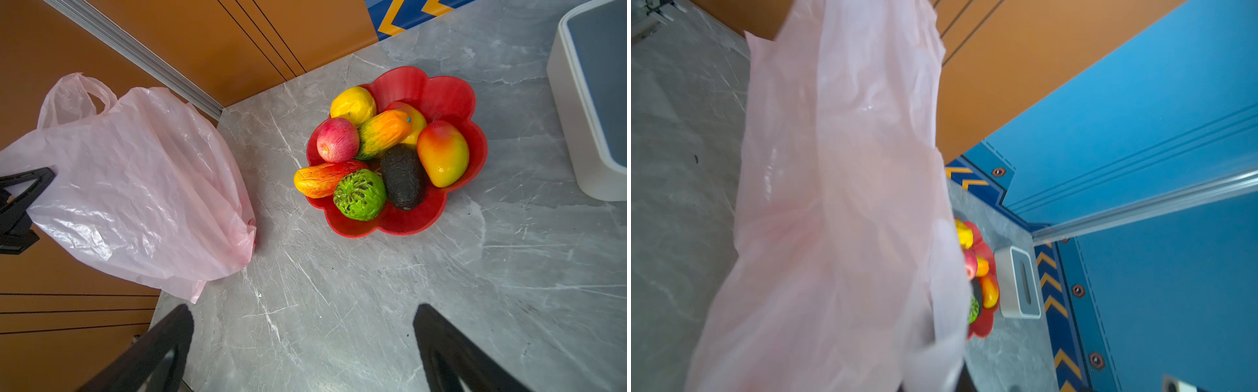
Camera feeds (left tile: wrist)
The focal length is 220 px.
For alignment with the red scalloped dish at pixel (441, 88), what lateral step should the arm take (meters)? Count right as positive.
+0.188
How far must you still advance to be level with the red scalloped dish at pixel (441, 88) (meters)?
0.262
